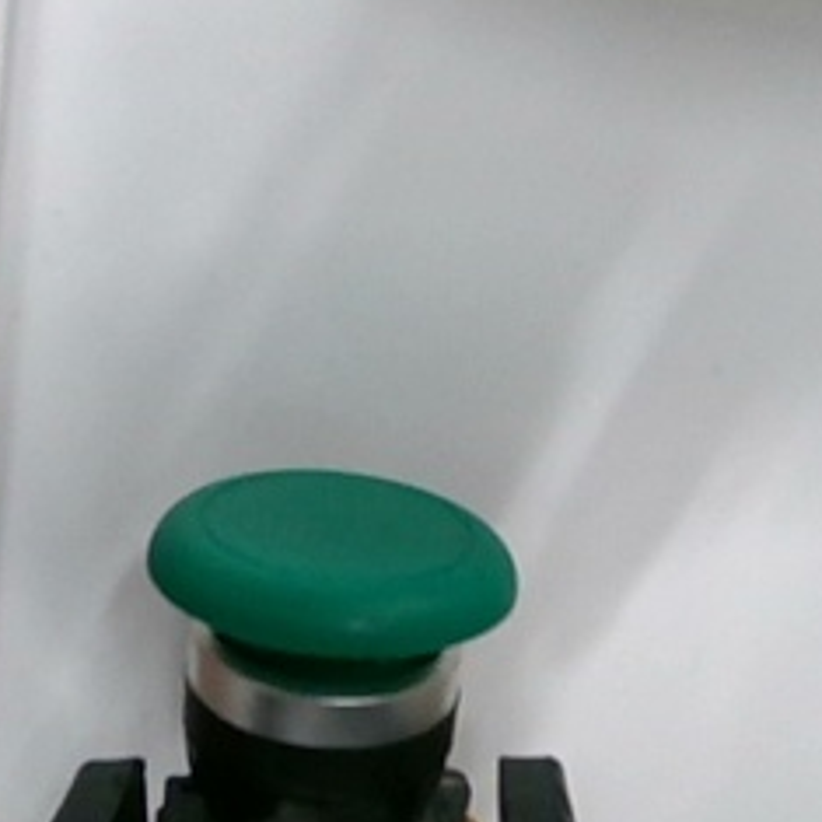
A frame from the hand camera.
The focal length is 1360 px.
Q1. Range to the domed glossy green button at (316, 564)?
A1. 131 mm

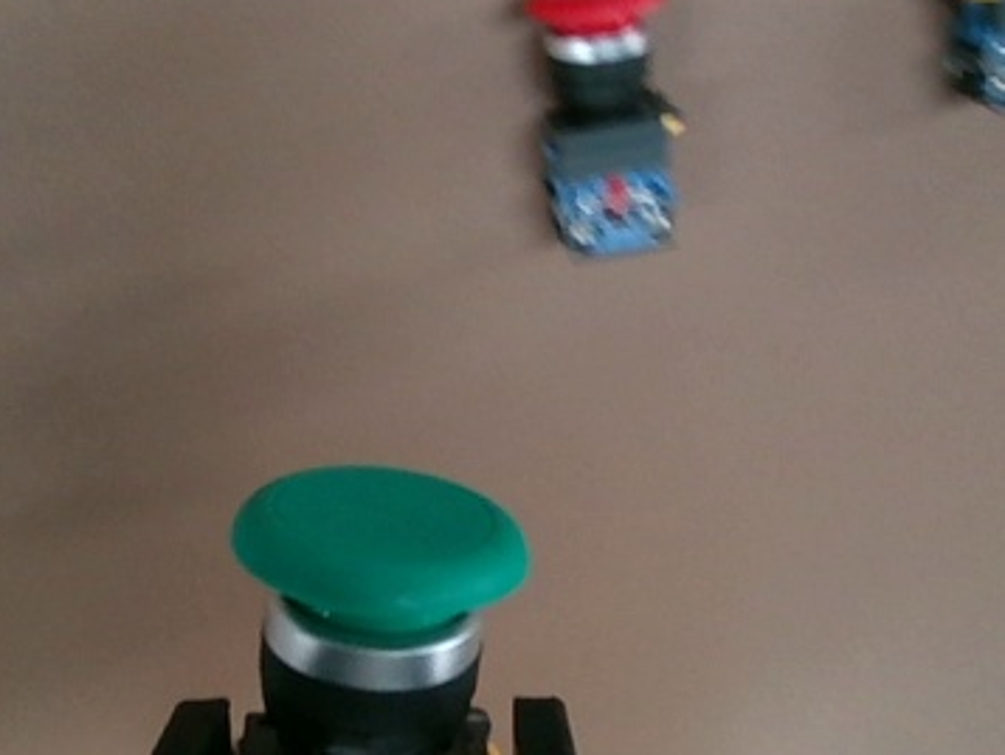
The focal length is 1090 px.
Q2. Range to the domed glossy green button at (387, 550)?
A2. 132 mm

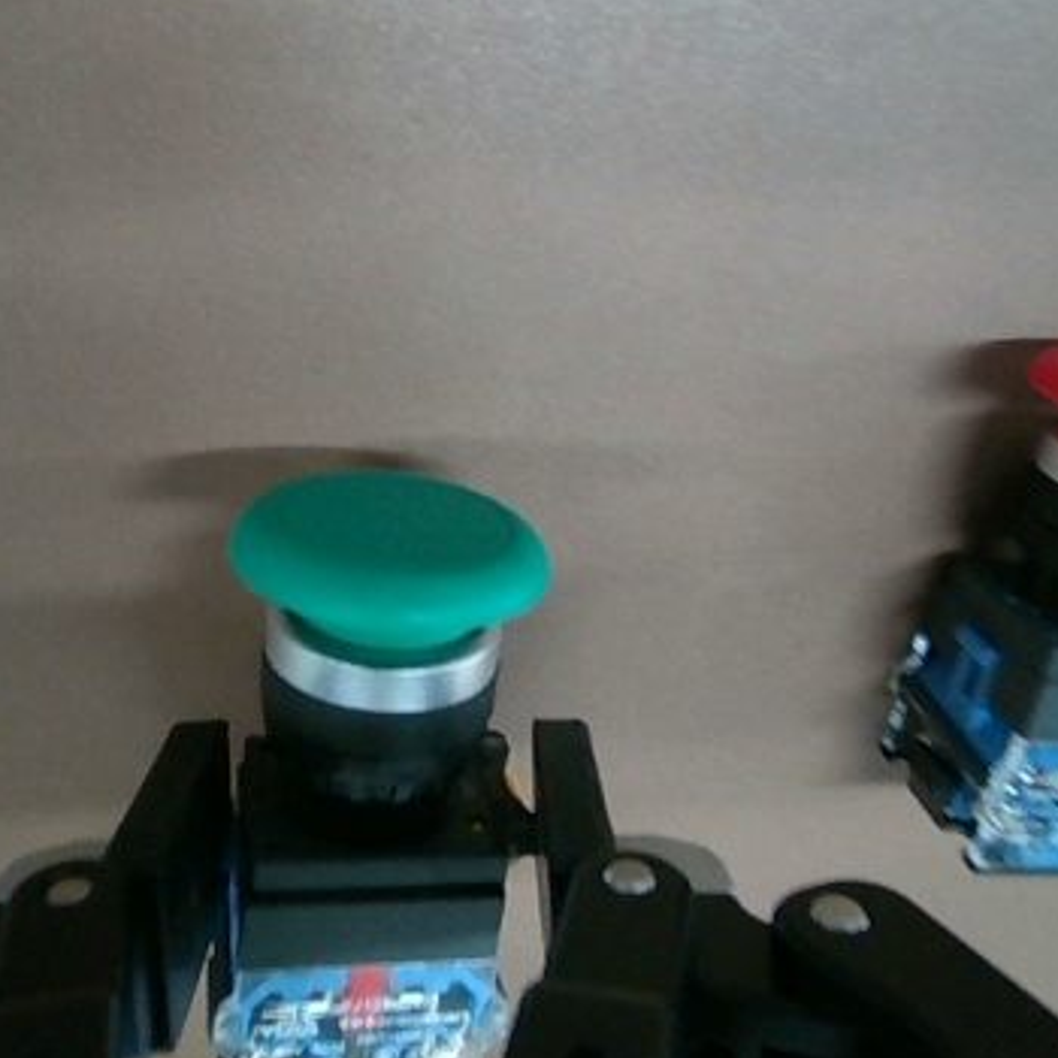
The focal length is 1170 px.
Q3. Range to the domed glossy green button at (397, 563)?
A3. 130 mm

